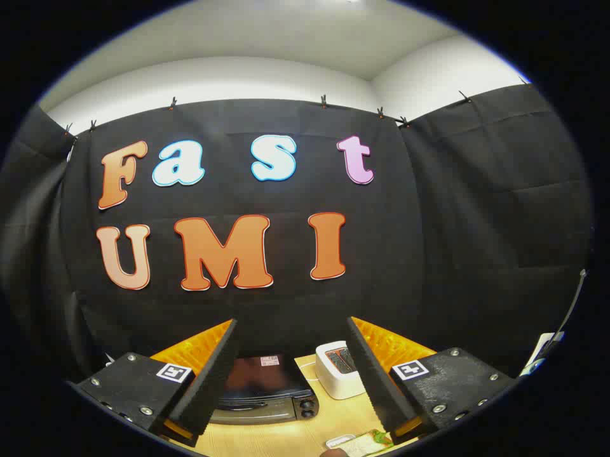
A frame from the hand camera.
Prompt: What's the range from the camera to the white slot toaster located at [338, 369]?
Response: ~41.9 centimetres

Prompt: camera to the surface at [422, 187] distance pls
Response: ~96.1 centimetres

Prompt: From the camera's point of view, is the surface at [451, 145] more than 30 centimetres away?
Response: yes

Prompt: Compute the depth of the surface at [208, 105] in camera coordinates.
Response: ~70.9 centimetres

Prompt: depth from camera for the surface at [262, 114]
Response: ~77.8 centimetres

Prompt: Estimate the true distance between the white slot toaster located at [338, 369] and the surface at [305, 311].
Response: ~34.8 centimetres

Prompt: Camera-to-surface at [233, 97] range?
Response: ~83.5 centimetres

